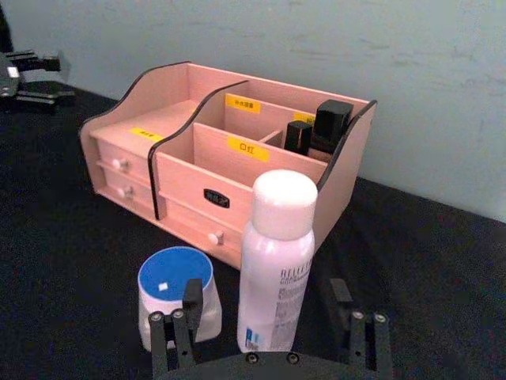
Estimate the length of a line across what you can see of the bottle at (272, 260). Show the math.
True span ≈ 4.1 cm
Edge pixels: (241, 259), (311, 263)
Apparent span = √((311 - 241)² + (263 - 259)²) = 70 px
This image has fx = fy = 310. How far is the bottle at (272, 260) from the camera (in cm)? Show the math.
Depth = focal length × true span / apparent span = 310 × 4.1 / 70 = 18.2 cm
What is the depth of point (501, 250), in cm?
34.9
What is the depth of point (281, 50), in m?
0.47
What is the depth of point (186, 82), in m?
0.47
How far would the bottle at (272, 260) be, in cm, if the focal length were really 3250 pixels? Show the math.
Depth = focal length × true span / apparent span = 3250 × 4.1 / 70 = 190.4 cm
